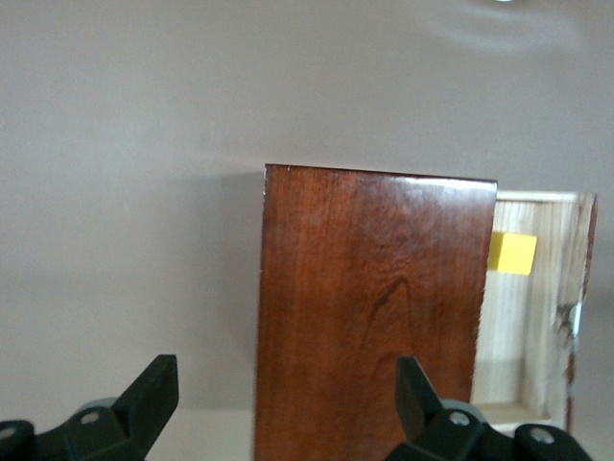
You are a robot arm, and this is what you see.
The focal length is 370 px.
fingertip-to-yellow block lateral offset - right 26.4 centimeters
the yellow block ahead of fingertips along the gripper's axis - 30.3 centimeters
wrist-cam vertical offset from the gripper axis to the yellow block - up 1.6 centimeters
